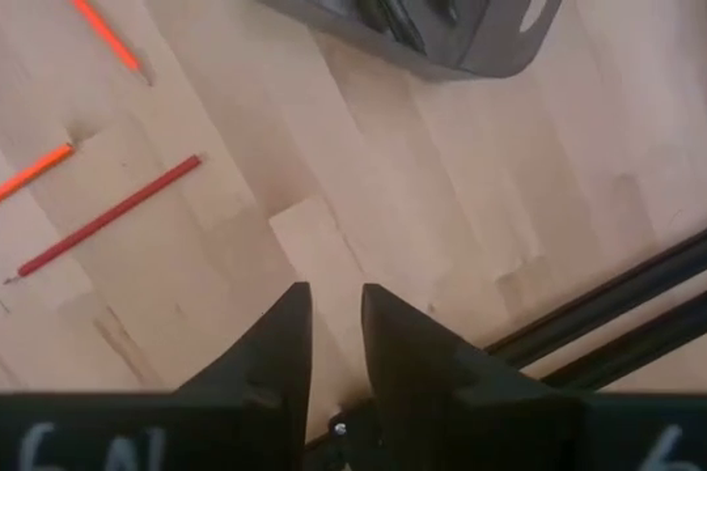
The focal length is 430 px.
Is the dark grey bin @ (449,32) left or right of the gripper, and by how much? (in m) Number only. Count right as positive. 0.096
